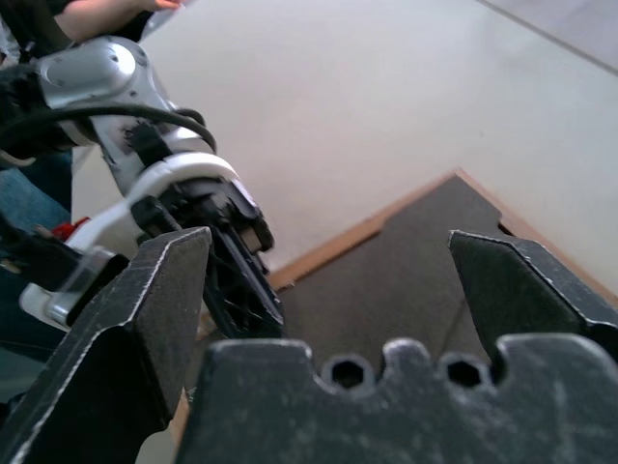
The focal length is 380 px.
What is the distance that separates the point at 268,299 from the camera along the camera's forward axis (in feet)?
0.553

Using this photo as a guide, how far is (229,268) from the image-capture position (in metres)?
0.164

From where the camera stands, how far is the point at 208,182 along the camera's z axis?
0.189 metres

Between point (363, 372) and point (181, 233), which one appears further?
point (181, 233)

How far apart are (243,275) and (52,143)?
15.1 centimetres

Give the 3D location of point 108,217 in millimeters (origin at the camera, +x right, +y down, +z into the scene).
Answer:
(-98, -7, 189)

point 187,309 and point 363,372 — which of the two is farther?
point 187,309

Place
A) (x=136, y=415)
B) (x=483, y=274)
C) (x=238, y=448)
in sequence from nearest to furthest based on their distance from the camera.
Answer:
(x=238, y=448)
(x=136, y=415)
(x=483, y=274)

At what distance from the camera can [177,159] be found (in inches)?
7.41

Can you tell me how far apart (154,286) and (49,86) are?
0.212 metres

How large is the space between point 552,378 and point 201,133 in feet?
0.660

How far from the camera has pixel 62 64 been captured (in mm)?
221

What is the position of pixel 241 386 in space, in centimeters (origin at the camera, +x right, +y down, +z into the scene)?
(-0.8, 2.0, 4.8)

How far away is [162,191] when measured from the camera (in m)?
0.180

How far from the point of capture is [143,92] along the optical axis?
216 mm

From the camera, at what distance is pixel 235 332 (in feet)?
0.515

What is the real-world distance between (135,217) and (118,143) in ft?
0.194

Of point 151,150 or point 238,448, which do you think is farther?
point 151,150

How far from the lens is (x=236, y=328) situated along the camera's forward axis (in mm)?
158

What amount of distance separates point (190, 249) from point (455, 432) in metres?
0.068

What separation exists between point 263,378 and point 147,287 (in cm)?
2.9

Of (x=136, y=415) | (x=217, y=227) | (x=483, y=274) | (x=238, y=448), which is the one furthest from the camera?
(x=217, y=227)

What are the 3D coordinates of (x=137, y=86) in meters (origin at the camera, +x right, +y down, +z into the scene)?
(-0.095, -0.083, 0.217)
